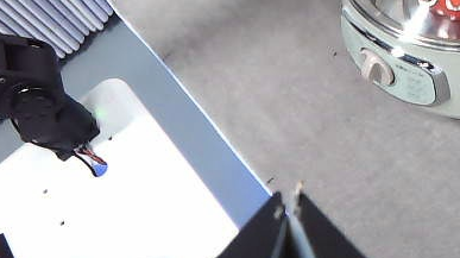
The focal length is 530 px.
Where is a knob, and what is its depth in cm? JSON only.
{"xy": [376, 70], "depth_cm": 46.4}
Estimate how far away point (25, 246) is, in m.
0.577
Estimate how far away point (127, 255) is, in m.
0.543
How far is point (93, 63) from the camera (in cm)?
173.9
